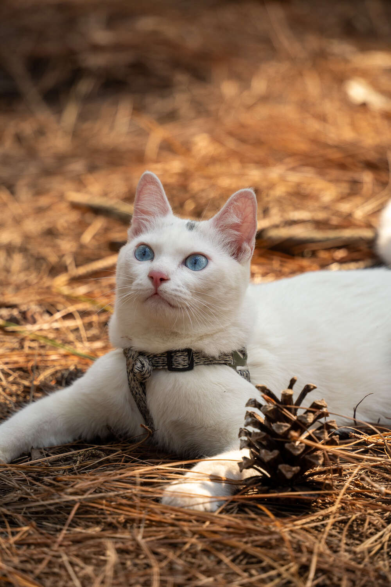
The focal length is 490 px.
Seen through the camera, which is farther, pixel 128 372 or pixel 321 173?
pixel 321 173

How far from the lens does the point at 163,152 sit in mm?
4918

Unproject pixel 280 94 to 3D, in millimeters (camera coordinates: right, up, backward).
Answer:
(1021, 2372, -5887)

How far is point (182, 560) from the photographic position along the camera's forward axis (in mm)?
1292

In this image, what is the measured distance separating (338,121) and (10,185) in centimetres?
341

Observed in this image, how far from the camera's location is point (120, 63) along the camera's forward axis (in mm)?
6547

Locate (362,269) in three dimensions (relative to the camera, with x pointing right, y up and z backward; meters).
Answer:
(0.89, 0.13, -2.64)

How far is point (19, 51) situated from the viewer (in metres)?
6.66

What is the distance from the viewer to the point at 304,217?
3.61 metres

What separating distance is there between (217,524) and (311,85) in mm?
5726

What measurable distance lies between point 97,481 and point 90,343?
1.27 meters

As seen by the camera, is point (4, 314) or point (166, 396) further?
point (4, 314)

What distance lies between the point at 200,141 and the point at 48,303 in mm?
2608

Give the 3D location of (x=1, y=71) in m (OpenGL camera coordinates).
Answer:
(-2.57, 2.93, -6.52)

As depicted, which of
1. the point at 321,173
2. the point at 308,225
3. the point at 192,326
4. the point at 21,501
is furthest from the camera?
the point at 321,173

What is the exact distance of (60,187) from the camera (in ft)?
15.1

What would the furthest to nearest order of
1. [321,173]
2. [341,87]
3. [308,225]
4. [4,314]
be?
[341,87] → [321,173] → [308,225] → [4,314]

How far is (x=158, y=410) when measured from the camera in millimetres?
1854

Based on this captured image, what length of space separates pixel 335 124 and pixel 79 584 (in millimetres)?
4990

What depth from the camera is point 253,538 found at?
53.2 inches

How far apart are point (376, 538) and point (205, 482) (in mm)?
527

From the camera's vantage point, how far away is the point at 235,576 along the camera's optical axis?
1251 mm

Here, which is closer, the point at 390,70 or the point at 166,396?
the point at 166,396
